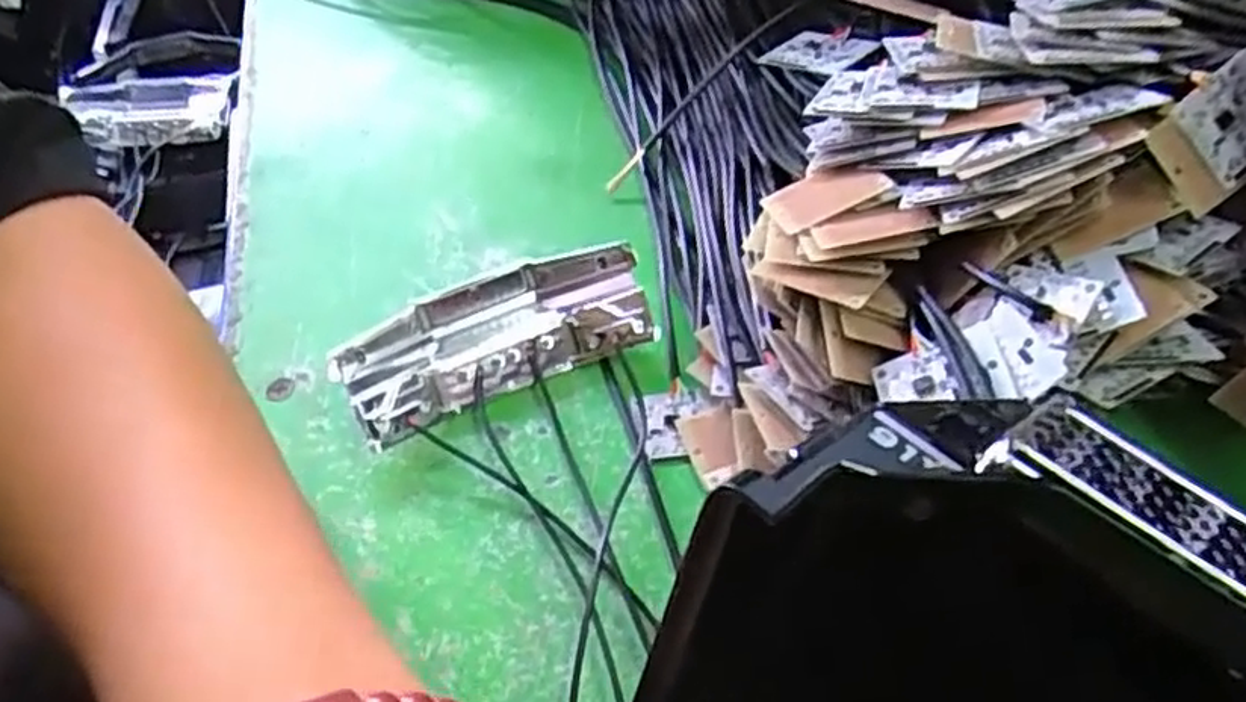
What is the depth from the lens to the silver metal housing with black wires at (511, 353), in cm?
31.6
